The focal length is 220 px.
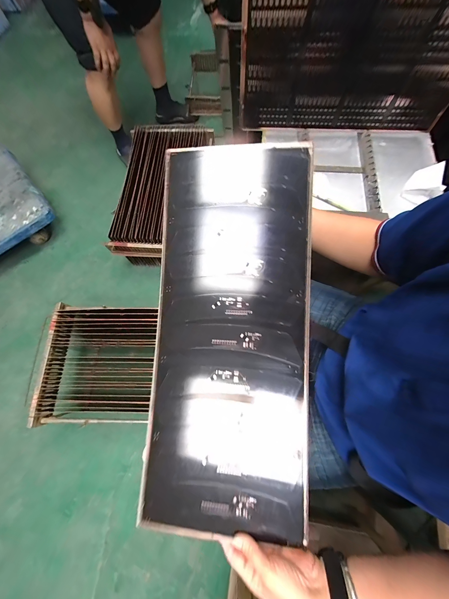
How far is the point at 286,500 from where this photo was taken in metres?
0.328

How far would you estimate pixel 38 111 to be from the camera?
1283 mm

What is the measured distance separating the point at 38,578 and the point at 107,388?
84.8 cm

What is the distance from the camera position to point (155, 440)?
0.366m

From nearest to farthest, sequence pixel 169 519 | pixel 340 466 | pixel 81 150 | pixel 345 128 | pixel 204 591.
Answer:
1. pixel 169 519
2. pixel 340 466
3. pixel 345 128
4. pixel 204 591
5. pixel 81 150

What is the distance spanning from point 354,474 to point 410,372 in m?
0.250

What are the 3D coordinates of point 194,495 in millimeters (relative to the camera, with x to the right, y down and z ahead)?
(-47, 306, 345)

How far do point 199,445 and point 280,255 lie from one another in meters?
0.338

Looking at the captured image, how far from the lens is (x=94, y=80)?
0.906 meters

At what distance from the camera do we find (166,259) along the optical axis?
395 mm

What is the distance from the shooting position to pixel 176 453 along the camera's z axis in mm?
357

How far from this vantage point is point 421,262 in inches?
10.02

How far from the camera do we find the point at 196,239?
390mm

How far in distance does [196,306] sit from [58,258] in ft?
3.525

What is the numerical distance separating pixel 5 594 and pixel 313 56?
1.905 m

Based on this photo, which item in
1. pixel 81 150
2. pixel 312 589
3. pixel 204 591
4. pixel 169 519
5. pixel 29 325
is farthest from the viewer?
pixel 81 150

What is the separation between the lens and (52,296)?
1043 millimetres

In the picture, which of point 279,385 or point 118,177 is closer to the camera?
point 279,385

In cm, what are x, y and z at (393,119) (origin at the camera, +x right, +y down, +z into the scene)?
(45.8, -48.5, 59.7)

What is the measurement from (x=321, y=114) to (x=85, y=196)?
123.7 centimetres

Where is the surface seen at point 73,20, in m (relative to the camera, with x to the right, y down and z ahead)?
(-0.516, -0.950, 0.753)

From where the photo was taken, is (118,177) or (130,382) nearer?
(130,382)

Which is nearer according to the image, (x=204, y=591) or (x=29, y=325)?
(x=204, y=591)
